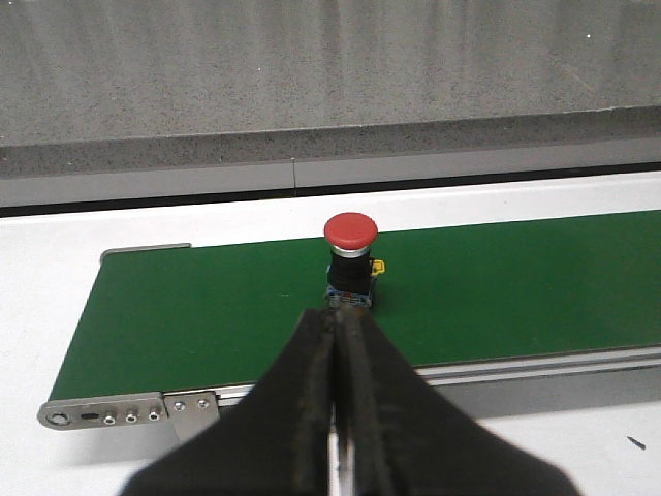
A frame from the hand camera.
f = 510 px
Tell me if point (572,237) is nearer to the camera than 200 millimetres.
No.

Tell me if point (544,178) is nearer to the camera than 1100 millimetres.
Yes.

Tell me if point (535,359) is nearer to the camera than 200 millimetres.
No.

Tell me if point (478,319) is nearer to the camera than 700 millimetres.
Yes.

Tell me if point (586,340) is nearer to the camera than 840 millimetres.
Yes.

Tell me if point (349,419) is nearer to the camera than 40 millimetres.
No.

